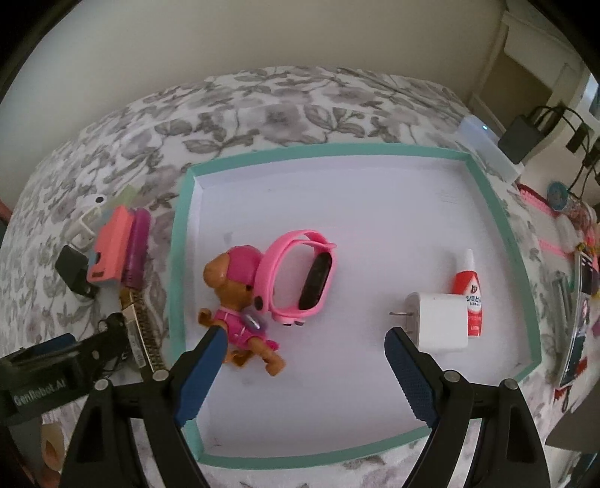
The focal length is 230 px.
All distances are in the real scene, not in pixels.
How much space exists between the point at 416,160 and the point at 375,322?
0.163m

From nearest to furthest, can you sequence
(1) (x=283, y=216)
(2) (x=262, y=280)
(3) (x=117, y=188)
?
(2) (x=262, y=280) → (1) (x=283, y=216) → (3) (x=117, y=188)

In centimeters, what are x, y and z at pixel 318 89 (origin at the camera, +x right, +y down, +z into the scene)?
(2.1, -25.1, 26.1)

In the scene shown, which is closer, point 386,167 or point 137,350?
point 137,350

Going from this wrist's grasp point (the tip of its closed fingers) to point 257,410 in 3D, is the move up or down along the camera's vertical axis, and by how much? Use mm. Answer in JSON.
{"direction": "down", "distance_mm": 62}

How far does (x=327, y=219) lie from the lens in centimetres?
18.0

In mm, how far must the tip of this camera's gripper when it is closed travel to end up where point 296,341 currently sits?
25

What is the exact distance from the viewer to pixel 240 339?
12.8 cm

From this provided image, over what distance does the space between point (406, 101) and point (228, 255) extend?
33.5 cm

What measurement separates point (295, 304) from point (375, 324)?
58 mm

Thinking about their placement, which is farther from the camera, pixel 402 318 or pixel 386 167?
pixel 386 167

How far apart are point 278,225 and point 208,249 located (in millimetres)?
60

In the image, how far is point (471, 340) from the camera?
14.4 centimetres

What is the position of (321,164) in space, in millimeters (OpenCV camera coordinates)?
(16, -90, 193)

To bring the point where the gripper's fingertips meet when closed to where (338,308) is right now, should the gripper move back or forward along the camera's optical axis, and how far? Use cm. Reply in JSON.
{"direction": "forward", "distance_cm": 2.7}

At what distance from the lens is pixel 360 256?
0.557 feet

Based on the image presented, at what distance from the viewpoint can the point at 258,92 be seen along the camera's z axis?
0.260 metres

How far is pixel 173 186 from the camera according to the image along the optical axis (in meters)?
0.201

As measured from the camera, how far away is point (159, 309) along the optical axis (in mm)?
159

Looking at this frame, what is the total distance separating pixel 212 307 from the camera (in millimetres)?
157

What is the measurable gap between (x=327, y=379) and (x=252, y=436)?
6.9cm

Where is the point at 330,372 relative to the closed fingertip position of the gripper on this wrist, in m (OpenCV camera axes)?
(0.016, 0.035, 0.012)

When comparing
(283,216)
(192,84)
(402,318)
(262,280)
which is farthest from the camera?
(192,84)

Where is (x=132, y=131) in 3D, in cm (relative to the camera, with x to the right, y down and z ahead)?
(-28.0, -21.7, 24.9)

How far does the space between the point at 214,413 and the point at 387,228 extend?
0.638ft

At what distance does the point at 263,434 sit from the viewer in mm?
126

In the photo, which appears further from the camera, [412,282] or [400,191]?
[400,191]
